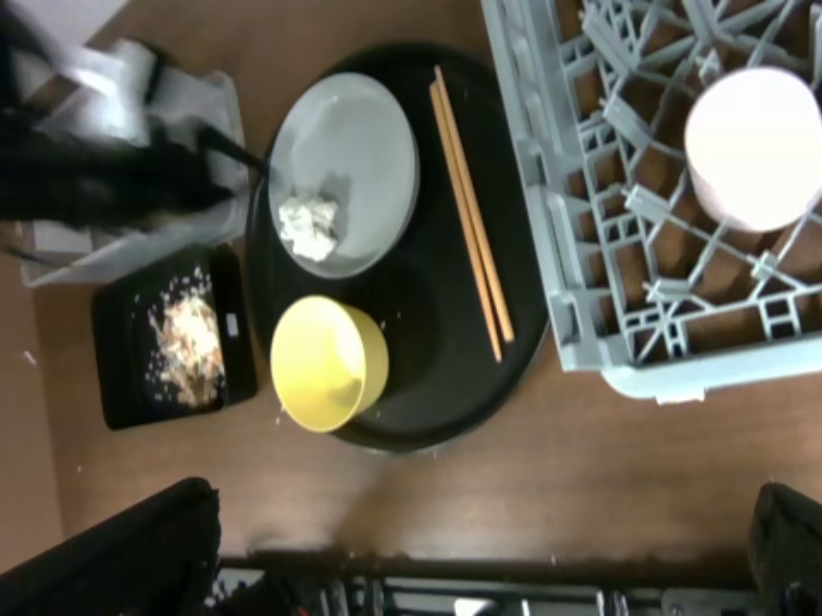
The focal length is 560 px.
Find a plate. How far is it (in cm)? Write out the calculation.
Location: (343, 159)
Edge pixels: (343, 74), (343, 276)
Span in the image = 276 − 74 = 202 px
Real span ≈ 18.6 cm
Depth = focal length × real span / span in the image = 560 × 18.6 / 202 = 51.6 cm
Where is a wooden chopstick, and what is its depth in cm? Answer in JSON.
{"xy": [435, 88], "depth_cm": 47.4}
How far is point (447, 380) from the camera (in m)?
0.480
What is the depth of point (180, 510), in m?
0.084
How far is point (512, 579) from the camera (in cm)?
45.3
